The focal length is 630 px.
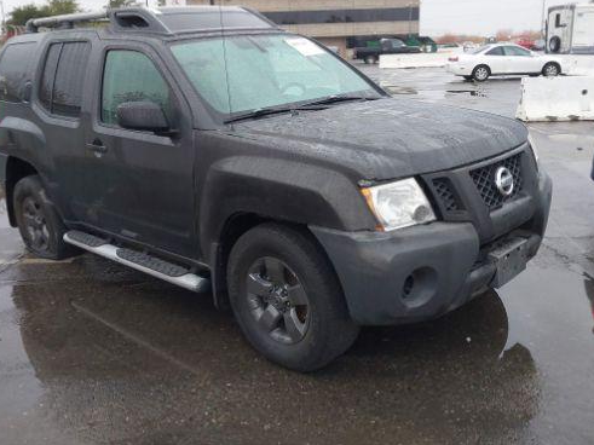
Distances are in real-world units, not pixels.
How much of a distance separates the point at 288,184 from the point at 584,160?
7127 millimetres

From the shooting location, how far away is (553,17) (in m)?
36.5

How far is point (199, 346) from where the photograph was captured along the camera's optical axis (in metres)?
3.97

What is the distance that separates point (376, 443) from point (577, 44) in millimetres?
35785

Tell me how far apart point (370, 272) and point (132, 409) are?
1.45 meters

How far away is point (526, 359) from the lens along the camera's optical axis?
3.64 meters

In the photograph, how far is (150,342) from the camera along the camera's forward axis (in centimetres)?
405

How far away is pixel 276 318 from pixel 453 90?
60.9ft

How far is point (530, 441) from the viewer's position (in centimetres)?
293

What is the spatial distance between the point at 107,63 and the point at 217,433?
2672 millimetres

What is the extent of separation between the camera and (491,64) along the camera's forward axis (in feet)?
78.3

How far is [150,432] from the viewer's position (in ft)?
10.3

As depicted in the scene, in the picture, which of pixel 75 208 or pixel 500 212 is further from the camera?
pixel 75 208

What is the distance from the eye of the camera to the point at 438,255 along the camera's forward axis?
10.1ft

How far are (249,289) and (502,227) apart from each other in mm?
1447

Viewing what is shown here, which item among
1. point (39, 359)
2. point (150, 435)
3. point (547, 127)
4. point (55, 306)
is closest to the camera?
point (150, 435)

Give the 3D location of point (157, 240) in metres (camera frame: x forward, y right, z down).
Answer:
(4.17, -0.92, 0.11)

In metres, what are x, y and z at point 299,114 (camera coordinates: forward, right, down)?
(3.89, 0.01, -0.67)

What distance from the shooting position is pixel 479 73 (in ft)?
78.6

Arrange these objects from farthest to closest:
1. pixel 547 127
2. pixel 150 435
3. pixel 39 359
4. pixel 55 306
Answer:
1. pixel 547 127
2. pixel 55 306
3. pixel 39 359
4. pixel 150 435

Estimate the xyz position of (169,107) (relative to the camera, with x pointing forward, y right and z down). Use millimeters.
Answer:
(3824, -775, -705)

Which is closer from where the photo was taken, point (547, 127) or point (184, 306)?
point (184, 306)

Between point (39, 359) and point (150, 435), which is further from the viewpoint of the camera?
point (39, 359)
